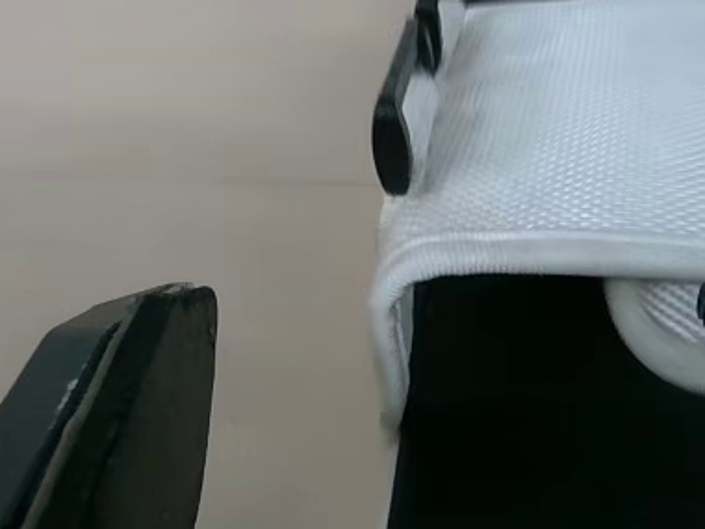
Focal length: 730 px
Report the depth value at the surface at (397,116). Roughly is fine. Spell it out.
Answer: four inches
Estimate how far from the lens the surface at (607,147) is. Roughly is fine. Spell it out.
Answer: four inches
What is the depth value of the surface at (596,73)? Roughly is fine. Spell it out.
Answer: five inches
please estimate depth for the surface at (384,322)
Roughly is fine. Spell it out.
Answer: four inches
